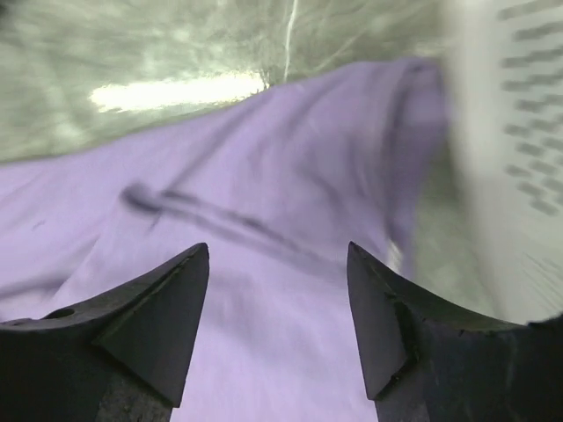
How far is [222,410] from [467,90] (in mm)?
274

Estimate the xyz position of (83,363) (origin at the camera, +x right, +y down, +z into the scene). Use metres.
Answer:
(-0.036, 0.027, 0.060)

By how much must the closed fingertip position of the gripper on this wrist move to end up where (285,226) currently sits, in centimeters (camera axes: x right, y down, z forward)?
(0.3, -0.8, 6.0)

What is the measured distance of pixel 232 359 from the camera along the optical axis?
0.25 meters

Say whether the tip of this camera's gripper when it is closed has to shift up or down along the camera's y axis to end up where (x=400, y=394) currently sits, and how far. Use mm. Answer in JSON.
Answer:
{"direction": "down", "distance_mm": 23}

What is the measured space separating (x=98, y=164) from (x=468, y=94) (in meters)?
0.21

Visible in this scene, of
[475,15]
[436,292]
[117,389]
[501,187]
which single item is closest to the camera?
[117,389]

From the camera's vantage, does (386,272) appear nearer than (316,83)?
Yes

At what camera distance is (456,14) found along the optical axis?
0.523ft

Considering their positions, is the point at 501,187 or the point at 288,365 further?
the point at 288,365

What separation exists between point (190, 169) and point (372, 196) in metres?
0.11

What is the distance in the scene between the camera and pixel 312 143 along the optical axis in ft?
0.63

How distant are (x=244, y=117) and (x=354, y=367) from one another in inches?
7.12

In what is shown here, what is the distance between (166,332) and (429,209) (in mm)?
153

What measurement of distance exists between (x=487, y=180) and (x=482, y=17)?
7.9cm

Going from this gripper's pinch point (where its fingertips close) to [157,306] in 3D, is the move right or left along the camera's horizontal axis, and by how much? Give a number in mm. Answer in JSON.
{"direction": "left", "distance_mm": 30}

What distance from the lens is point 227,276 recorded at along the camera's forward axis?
0.23 meters

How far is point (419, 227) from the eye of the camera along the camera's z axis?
0.652ft

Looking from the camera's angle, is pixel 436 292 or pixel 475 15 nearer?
pixel 475 15

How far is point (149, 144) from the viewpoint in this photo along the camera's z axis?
8.01 inches

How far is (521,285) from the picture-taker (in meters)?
0.20

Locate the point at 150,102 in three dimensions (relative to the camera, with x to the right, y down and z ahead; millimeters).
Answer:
(-78, -61, 195)

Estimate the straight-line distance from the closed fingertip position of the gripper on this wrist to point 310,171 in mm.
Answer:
64

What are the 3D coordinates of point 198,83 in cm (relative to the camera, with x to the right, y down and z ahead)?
(-4.9, -6.9, 18.8)

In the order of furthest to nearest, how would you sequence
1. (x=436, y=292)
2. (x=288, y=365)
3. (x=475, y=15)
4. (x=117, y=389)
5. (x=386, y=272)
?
(x=288, y=365), (x=436, y=292), (x=475, y=15), (x=386, y=272), (x=117, y=389)

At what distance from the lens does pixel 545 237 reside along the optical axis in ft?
0.62

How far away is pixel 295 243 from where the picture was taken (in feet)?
0.70
